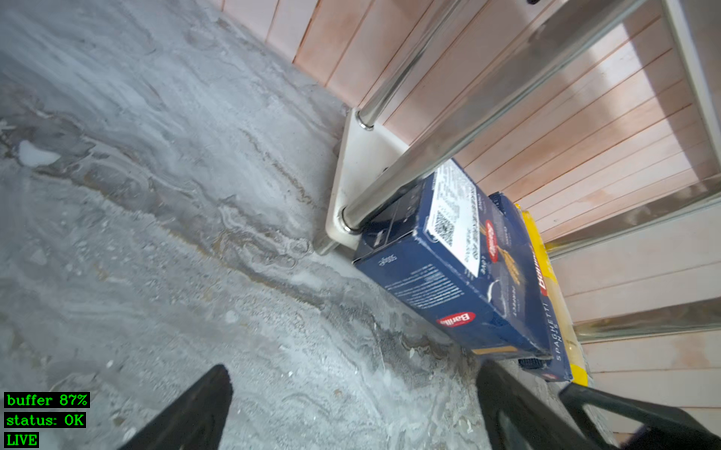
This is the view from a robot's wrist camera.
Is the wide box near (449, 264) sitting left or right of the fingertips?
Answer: right
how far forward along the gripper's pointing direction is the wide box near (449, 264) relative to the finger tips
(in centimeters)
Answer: 9.3 centimeters
